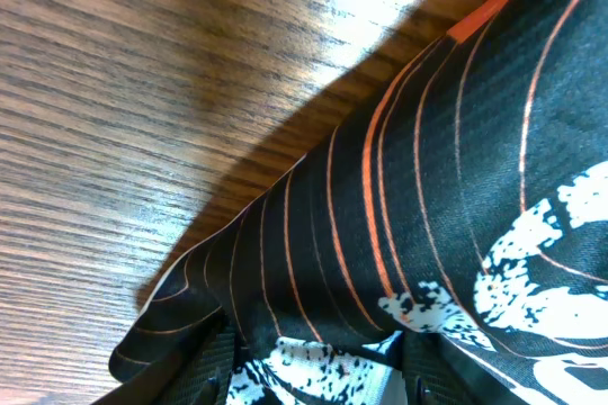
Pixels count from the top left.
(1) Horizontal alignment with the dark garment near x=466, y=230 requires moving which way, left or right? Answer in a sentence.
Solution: From the hand's current position, the dark garment near x=466, y=230 is to the right.
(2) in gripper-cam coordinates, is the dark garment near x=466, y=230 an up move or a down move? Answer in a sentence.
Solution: To aim directly at the dark garment near x=466, y=230, the end effector must shift, in its own camera frame, up.
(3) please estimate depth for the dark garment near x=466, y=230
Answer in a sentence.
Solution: Along the camera's viewing axis, the dark garment near x=466, y=230 is 2.6 inches out.
